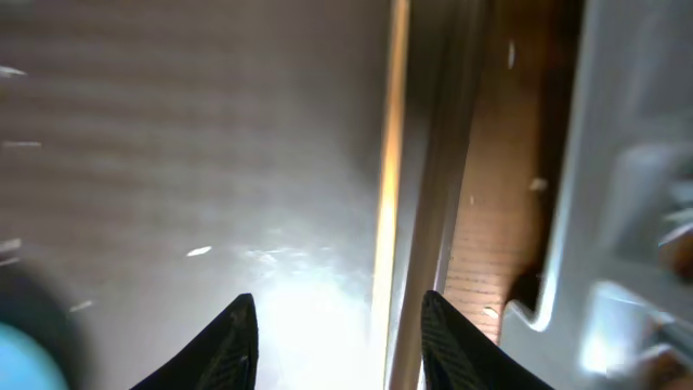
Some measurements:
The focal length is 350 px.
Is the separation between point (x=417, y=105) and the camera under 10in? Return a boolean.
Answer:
True
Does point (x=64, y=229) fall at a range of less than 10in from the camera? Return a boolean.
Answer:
True
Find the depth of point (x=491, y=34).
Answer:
Approximately 5.8in
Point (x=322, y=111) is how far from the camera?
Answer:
Approximately 6.3in
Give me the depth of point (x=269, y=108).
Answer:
Approximately 6.4in
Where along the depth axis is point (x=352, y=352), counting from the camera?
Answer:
Approximately 7.0in
